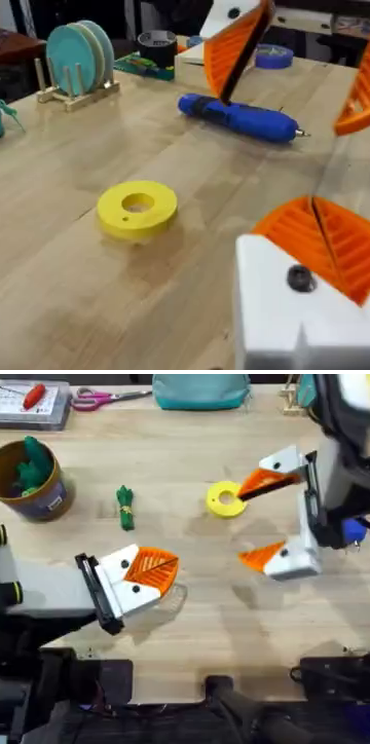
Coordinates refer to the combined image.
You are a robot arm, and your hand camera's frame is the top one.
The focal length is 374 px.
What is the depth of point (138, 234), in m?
0.398
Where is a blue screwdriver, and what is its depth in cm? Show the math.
Location: (239, 118)
Edges: (176, 105), (301, 132)
Span in pixels = √((301 − 176)² + (132 − 105)²) = 128 px
Real span ≈ 21.4 cm
Depth = focal length × real span ÷ span in pixels = 374 × 21.4 ÷ 128 = 62.5 cm
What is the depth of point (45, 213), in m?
0.427
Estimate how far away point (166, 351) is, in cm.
30.0
